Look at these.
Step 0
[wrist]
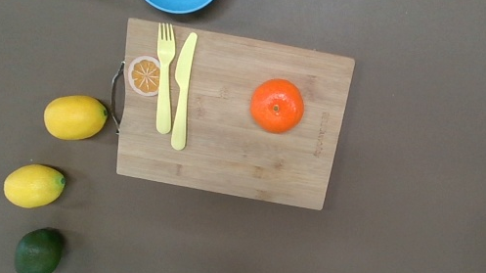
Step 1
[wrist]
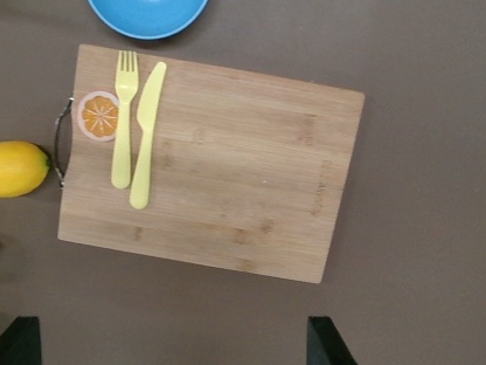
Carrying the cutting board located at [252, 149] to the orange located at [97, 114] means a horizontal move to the left in the frame.
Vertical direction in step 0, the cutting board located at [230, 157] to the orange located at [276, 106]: up.
